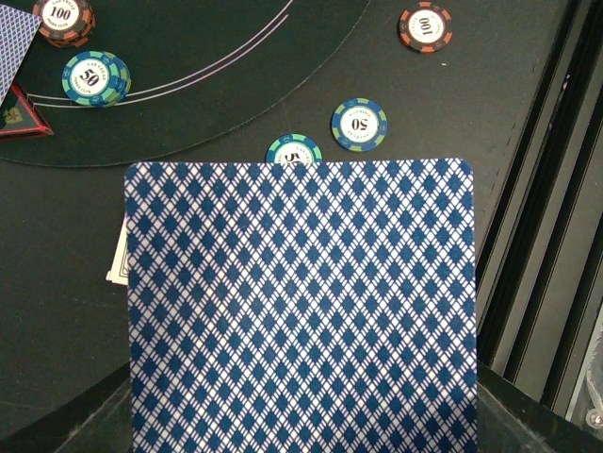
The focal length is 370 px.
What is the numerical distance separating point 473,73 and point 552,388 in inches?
9.06

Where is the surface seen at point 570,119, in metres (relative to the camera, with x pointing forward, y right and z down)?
(0.272, 0.199, -0.082)

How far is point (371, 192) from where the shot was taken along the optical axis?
2.61 inches

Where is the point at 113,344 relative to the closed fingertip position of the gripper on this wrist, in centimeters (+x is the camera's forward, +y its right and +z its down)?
(15.8, -13.1, 4.7)

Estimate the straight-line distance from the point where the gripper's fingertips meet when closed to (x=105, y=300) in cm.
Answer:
21.3

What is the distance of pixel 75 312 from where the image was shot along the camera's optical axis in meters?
0.26

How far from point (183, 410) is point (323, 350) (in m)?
0.03

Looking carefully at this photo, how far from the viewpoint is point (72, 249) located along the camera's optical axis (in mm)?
260

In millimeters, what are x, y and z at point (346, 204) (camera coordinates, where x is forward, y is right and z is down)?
(66, 8, -4)

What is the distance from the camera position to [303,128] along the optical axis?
0.27 meters

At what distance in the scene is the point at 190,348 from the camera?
63 millimetres

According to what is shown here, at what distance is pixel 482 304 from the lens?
0.27 meters

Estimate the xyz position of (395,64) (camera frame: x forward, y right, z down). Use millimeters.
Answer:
(274, 69, -122)

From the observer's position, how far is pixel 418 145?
10.52 inches

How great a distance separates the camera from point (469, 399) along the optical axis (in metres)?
0.06

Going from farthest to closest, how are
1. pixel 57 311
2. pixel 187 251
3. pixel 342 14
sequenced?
pixel 342 14, pixel 57 311, pixel 187 251

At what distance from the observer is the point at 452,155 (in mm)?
267

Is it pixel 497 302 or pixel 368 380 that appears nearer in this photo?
pixel 368 380

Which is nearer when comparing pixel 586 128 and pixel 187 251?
pixel 187 251

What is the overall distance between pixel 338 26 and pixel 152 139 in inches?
6.35

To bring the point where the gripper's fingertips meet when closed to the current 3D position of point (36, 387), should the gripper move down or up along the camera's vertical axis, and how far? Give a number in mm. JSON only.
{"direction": "down", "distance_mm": 75}

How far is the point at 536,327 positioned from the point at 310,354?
0.25 meters

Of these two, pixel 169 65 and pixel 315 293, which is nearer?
pixel 315 293

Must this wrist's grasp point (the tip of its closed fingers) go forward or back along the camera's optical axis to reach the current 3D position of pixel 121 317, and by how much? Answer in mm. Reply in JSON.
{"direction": "forward", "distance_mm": 160}

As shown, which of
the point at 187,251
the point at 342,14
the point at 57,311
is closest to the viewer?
the point at 187,251

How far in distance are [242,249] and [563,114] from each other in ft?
1.01
